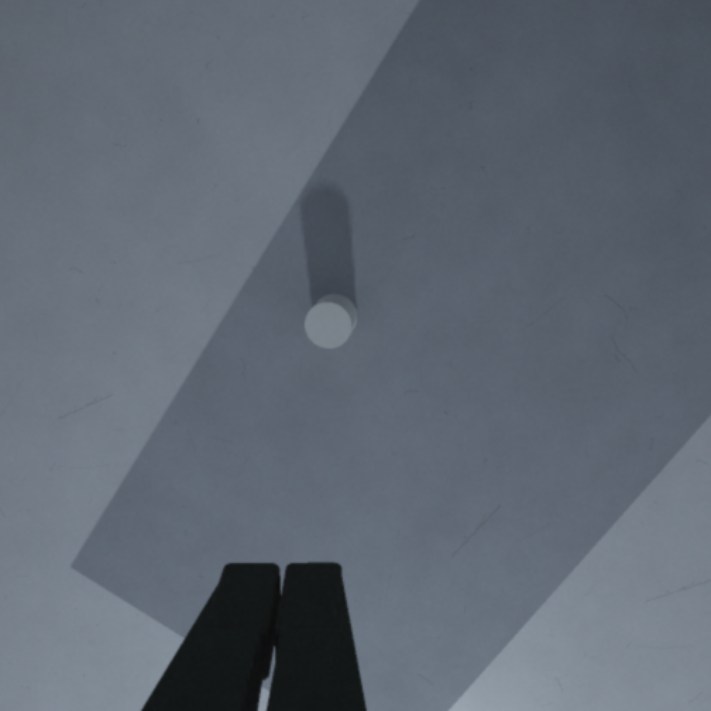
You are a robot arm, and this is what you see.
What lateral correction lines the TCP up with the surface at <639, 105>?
15.2 centimetres to the right.

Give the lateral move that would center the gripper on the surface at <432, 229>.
For the surface at <432, 229>: 5.1 centimetres to the right.

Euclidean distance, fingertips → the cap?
My estimate: 28.9 centimetres.

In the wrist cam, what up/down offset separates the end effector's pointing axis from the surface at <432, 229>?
Offset is 1.9 centimetres up.

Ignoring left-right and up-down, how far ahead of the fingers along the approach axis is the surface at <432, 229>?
Looks like 30.6 centimetres.

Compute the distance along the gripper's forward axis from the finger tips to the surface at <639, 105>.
I'd say 29.4 centimetres.

